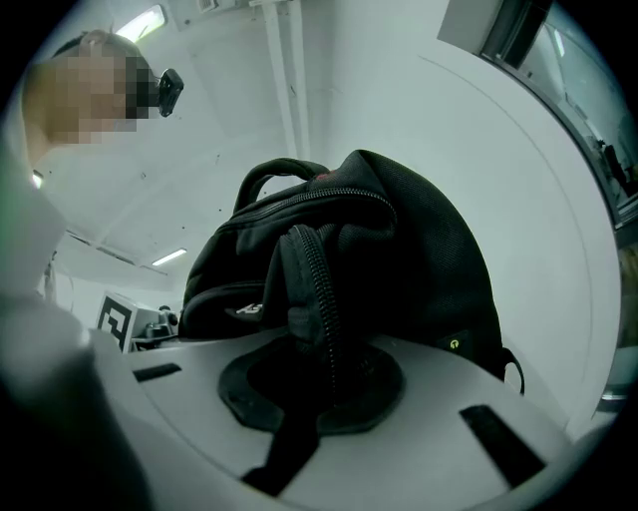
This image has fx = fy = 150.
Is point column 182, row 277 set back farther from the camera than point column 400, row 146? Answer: Yes
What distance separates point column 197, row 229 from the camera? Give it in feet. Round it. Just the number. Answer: 10
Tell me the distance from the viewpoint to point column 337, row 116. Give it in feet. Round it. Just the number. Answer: 4
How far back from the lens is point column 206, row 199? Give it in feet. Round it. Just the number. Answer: 8
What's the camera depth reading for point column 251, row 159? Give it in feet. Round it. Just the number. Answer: 7
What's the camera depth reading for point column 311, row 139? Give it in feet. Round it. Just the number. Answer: 6
